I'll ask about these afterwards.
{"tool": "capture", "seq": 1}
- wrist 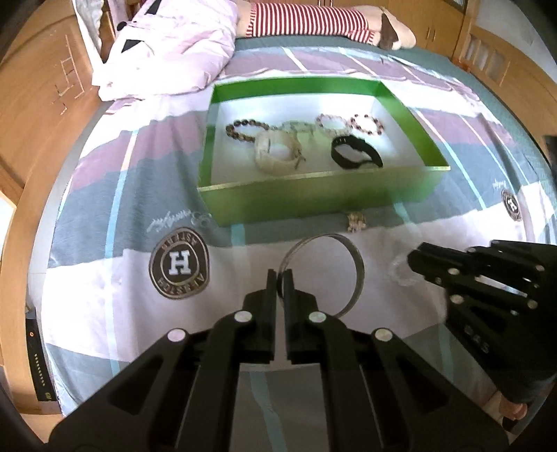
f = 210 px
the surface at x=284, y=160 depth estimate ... 27.2 centimeters
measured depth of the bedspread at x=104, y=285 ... 19.4 centimeters
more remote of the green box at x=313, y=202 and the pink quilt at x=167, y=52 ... the pink quilt
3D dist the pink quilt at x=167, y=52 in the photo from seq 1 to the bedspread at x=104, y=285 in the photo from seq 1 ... 51.5 centimeters
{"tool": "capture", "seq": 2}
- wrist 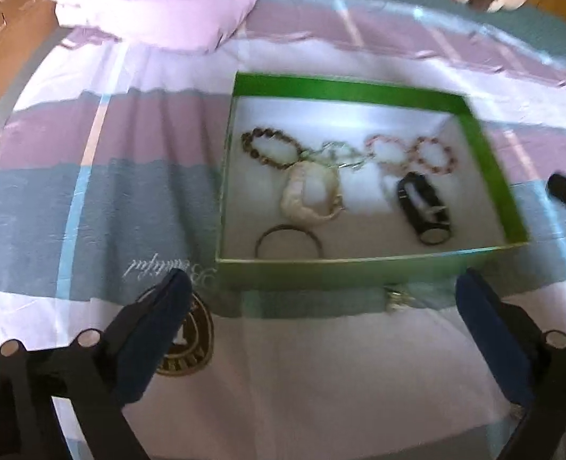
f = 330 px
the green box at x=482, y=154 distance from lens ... 30.6 centimeters
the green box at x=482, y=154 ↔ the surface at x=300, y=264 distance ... 24.5 centimeters
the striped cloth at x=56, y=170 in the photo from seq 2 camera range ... 31.4 centimeters
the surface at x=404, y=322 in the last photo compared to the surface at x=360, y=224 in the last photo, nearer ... the surface at x=404, y=322 in the last photo
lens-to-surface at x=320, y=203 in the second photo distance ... 32.2 centimeters
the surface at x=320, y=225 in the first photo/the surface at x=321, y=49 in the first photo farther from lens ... the surface at x=321, y=49 in the first photo
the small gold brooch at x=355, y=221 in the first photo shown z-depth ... 22.4 centimeters
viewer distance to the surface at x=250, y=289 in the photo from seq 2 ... 27.7 centimeters
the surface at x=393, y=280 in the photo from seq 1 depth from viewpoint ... 20.0 centimeters
